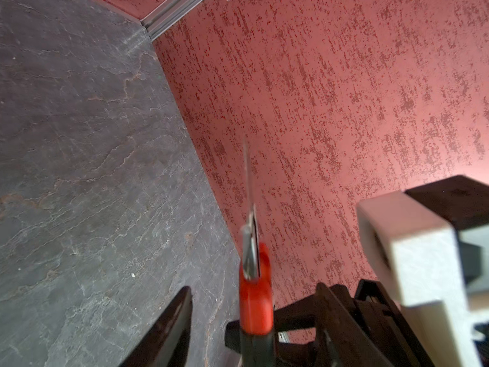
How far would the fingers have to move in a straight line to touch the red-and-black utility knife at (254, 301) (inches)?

0.7 in.

